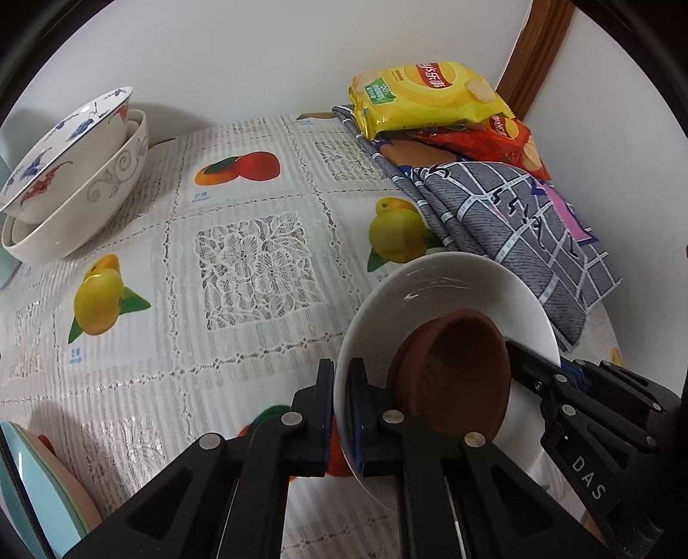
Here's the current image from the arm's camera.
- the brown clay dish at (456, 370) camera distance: 115 mm
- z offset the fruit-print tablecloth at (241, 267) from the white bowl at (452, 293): 44 mm
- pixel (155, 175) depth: 203 mm
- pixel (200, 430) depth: 122 mm
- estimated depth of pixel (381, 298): 106 mm
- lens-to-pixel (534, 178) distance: 217 mm
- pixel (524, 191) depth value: 204 mm
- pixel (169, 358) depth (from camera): 135 mm
